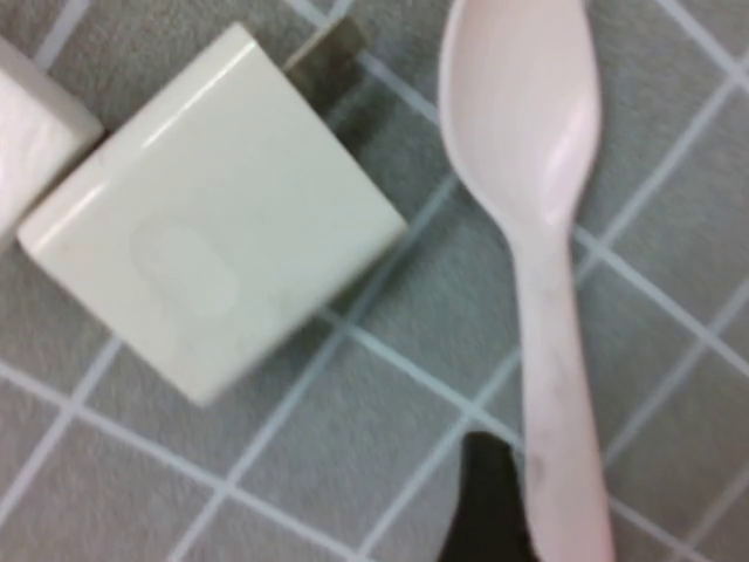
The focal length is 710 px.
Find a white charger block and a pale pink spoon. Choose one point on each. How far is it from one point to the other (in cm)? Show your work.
White charger block: at (222, 217), depth: about 12.3 cm
Pale pink spoon: at (519, 76), depth: about 14.9 cm
Difference in the image plane: about 6.5 cm
Depth difference = 14.9 - 12.3 = 2.6 cm
Straight-line distance = sqrt(difference in the image plane^2 + depth difference^2) = sqrt(6.5^2 + 2.6^2) = 7.0 cm
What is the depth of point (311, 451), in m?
0.180
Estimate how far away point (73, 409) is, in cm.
16.5
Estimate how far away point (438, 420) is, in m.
0.184
